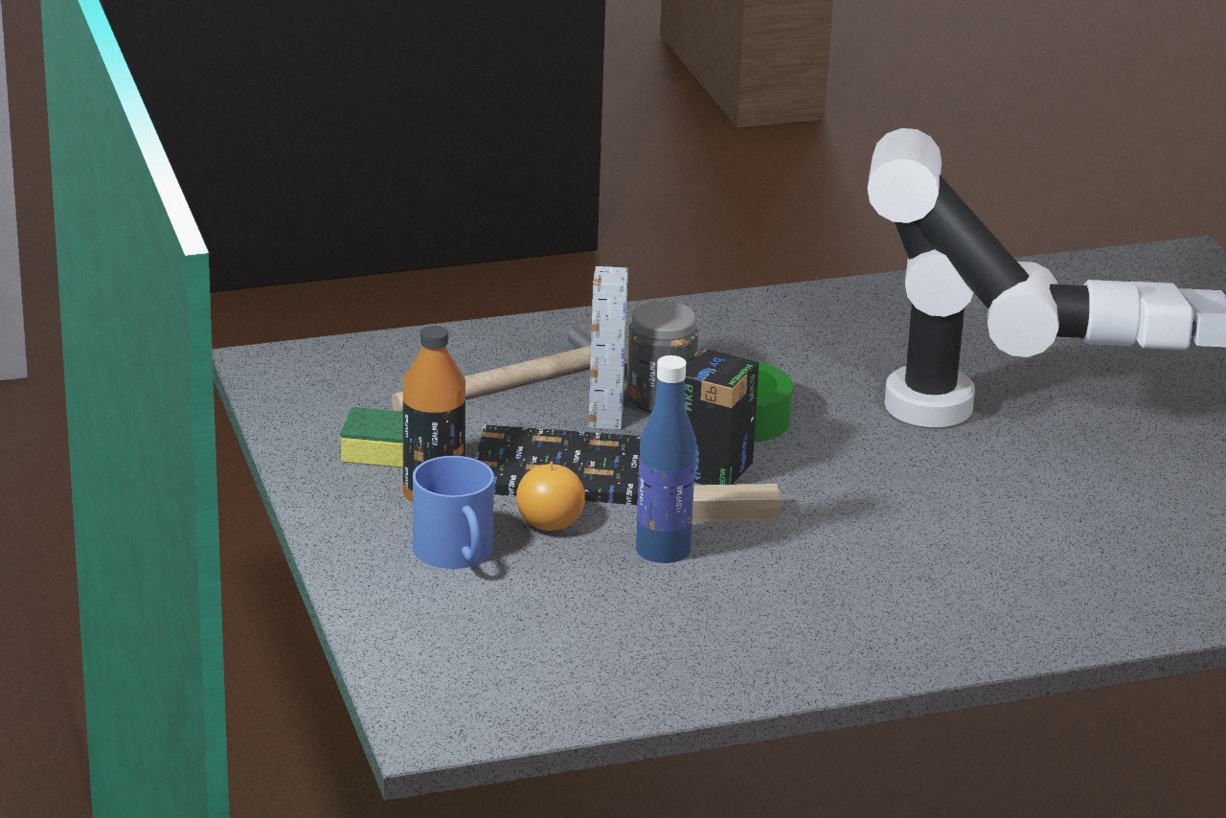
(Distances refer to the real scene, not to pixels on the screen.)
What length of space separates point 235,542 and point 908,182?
5.066 ft

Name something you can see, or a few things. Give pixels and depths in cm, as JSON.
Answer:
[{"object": "mug", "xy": [453, 511], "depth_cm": 324.5}, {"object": "jar", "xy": [654, 342], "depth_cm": 354.6}]

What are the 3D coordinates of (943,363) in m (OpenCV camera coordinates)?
(0.387, -0.053, 3.563)

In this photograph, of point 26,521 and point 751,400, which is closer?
point 751,400

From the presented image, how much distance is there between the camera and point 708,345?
147.57 inches

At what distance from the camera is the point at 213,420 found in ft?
8.83

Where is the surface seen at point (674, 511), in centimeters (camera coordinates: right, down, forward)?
(6.6, 10.9, 327.3)

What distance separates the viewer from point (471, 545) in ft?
10.60

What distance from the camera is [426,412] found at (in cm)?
333.4

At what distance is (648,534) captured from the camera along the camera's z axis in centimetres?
329.2

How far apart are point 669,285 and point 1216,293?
6.413ft

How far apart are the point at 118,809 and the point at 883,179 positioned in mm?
1188

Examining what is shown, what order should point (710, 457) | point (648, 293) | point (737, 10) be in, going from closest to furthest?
1. point (710, 457)
2. point (648, 293)
3. point (737, 10)

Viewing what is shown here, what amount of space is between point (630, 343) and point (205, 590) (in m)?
0.92

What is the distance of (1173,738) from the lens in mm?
4236

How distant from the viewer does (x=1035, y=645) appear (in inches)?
125.43

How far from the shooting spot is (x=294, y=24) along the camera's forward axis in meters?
5.13

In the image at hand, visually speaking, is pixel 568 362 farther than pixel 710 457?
Yes
